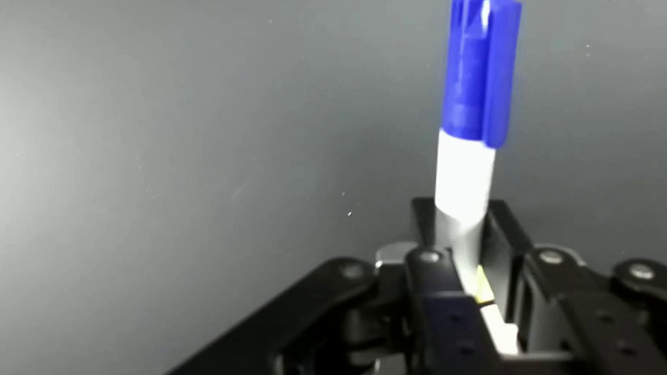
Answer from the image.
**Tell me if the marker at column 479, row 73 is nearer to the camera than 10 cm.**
No

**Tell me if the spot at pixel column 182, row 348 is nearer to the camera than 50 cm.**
Yes

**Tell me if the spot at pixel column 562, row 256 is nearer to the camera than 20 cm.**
Yes

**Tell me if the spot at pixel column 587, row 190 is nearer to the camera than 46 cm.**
Yes

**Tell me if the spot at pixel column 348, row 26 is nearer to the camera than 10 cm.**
No

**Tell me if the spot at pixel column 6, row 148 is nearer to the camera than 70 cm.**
Yes

